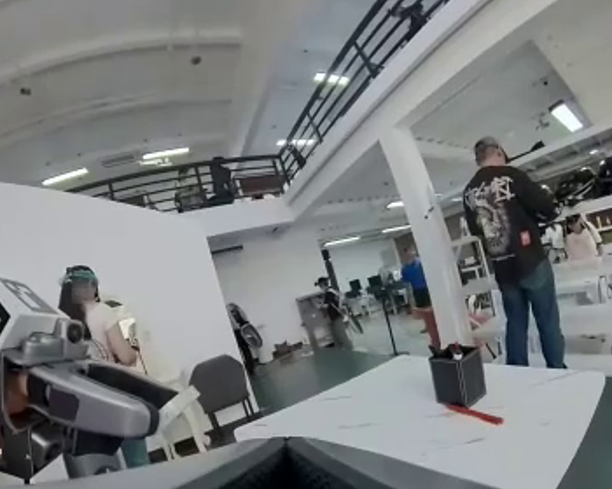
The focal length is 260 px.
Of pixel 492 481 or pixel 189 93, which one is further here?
pixel 189 93

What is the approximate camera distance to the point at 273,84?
16.093ft

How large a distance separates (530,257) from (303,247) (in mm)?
4489

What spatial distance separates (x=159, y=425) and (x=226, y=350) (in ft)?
7.823

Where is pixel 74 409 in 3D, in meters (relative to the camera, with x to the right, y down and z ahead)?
(-0.155, 0.099, 0.114)

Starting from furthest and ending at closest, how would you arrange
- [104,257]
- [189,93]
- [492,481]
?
1. [189,93]
2. [104,257]
3. [492,481]

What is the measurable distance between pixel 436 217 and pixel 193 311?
2418 mm

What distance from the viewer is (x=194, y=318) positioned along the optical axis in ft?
7.350

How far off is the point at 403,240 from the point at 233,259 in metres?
3.643

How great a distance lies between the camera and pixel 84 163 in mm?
5854

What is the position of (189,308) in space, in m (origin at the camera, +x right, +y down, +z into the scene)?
(-1.080, 0.556, 2.254)

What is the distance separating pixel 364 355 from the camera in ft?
11.960

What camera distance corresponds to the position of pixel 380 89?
2.455m

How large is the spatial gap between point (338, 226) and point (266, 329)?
2.570 m

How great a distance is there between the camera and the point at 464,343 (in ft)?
7.025

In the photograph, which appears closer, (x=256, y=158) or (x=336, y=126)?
(x=336, y=126)

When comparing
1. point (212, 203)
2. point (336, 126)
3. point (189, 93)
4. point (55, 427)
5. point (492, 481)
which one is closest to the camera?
point (55, 427)

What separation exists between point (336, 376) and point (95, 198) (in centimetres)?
334.8

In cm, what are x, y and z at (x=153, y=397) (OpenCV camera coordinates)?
(-13.0, 12.2, 17.5)

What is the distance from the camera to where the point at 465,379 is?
0.467 meters

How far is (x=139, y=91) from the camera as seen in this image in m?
5.060

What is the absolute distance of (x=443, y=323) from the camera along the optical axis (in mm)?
2281

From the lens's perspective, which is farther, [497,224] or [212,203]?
[212,203]
